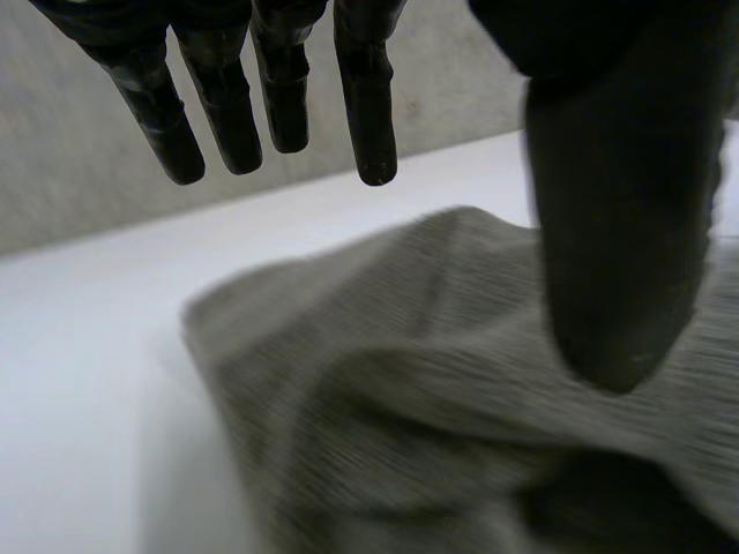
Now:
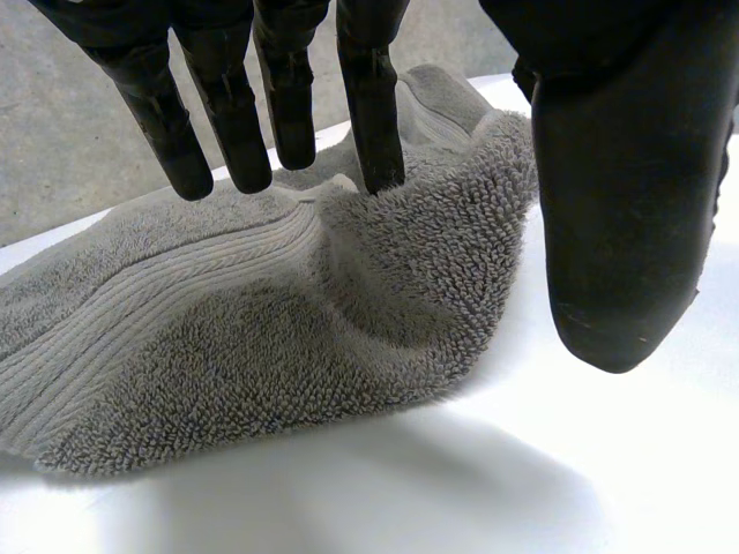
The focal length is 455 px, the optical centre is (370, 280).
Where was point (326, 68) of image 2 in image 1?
[458, 87]
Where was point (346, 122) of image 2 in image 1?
[468, 145]
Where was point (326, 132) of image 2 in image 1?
[445, 154]
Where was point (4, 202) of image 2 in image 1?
[138, 186]
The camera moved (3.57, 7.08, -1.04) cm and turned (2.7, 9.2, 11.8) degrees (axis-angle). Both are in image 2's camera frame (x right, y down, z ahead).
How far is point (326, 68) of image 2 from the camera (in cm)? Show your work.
In image 1: (458, 87)
Lens distortion: small
Corrected for the turn = (458, 87) rotated by (-2.7, -9.2, -11.8) degrees = (346, 108)
Disparity in y = 108 - 68 = 40 px
Pixels from centre = 108 - 280 = -172 px
Depth = (focal length * move down - pixels from centre * move ahead) / disparity = (455 * 7.08 - (-172) * (-1.04)) / 40 = (3221.4 - 178.88) / 40 = 3042.52 / 40 = 76.1 cm
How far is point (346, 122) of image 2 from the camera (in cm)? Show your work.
In image 1: (468, 145)
Lens distortion: small
Corrected for the turn = (468, 145) rotated by (-2.7, -9.2, -11.8) degrees = (367, 161)
Disparity in y = 161 - 122 = 39 px
Pixels from centre = 161 - 280 = -119 px
Depth = (focal length * move down - pixels from centre * move ahead) / disparity = (455 * 7.08 - (-119) * (-1.04)) / 39 = (3221.4 - 123.76) / 39 = 3097.64 / 39 = 79.4 cm
